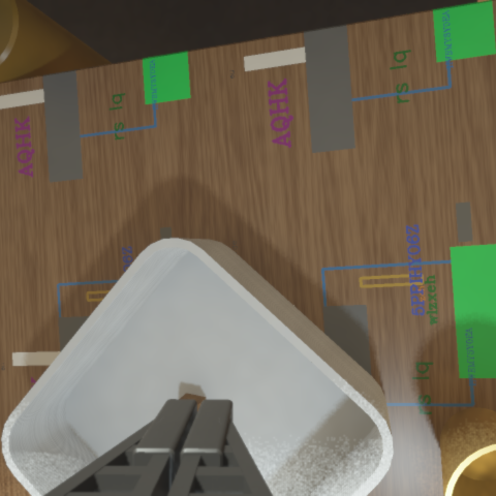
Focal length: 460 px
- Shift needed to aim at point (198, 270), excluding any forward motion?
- left by 3.7 centimetres / up by 3.0 centimetres
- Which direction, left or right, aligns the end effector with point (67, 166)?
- left
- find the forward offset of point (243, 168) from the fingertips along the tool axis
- 25.1 centimetres
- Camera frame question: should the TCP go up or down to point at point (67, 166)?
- up
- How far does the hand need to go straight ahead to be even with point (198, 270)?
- 25.7 centimetres
